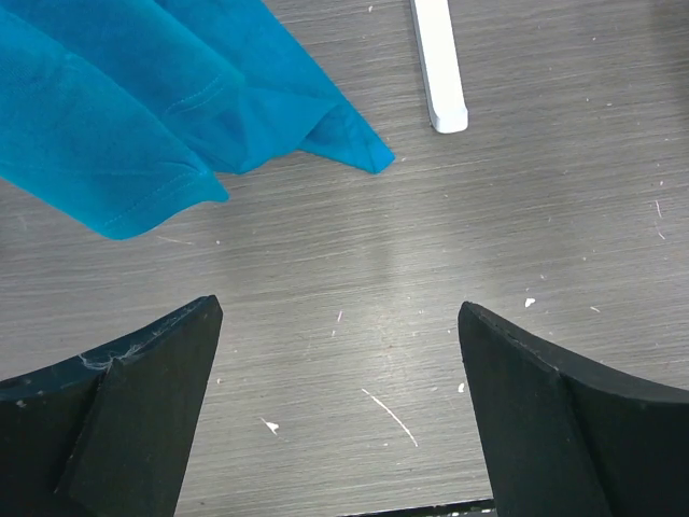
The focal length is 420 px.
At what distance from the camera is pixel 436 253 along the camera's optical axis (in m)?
0.408

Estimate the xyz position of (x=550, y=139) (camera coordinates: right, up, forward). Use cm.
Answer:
(19.8, 11.6, 40.2)

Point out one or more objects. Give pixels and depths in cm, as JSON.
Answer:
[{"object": "bare tabletop", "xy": [431, 236], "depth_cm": 40.7}, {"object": "teal garment", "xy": [129, 108], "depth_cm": 13.9}]

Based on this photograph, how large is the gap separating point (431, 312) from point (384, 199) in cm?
11.8

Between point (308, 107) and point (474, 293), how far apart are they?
0.767 feet

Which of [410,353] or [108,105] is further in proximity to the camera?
[410,353]

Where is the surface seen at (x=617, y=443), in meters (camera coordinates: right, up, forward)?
(0.042, -0.028, 0.064)

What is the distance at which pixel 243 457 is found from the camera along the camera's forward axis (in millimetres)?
418

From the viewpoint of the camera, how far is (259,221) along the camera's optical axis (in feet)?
1.343

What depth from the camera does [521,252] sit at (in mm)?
407

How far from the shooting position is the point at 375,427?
415 mm

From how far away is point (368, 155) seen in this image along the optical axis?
396 millimetres

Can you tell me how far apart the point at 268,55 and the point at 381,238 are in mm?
205

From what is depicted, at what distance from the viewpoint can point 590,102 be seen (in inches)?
15.78

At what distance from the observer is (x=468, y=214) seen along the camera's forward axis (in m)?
0.406

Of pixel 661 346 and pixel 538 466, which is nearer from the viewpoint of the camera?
pixel 538 466

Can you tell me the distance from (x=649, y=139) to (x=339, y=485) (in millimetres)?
453

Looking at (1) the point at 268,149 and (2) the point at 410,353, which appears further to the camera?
(2) the point at 410,353
